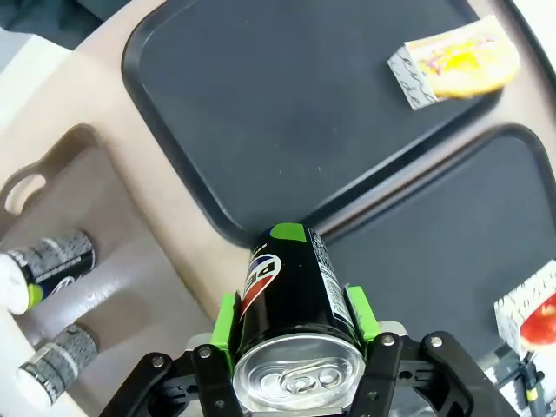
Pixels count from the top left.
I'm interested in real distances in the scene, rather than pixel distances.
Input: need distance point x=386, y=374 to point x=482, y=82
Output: 204 mm or so.
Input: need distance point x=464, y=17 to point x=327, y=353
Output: 340 mm or so.
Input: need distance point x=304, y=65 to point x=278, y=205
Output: 131 mm or so.
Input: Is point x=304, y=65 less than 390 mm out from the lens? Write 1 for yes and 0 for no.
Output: 1
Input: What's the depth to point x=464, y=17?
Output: Depth: 243 mm.
